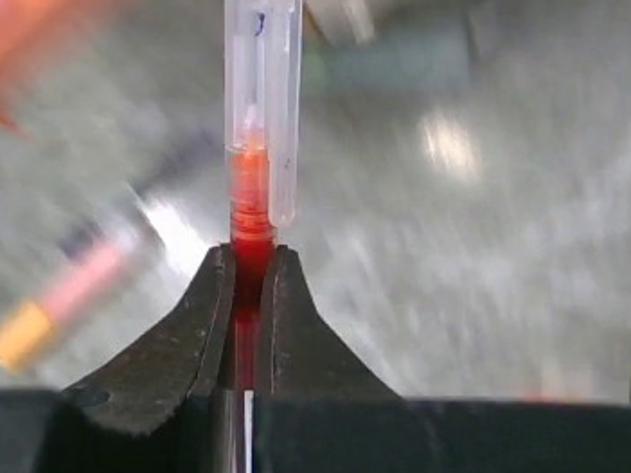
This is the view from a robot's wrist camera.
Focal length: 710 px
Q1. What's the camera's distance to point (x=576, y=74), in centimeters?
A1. 34.2 cm.

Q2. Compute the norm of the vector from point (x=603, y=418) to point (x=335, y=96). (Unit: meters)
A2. 0.349 m.

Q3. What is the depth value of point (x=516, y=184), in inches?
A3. 13.7 in.

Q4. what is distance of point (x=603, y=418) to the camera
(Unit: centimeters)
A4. 3.4 cm.

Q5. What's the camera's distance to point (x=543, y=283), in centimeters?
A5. 34.4 cm.

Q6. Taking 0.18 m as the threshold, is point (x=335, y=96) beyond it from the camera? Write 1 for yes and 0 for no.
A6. 1

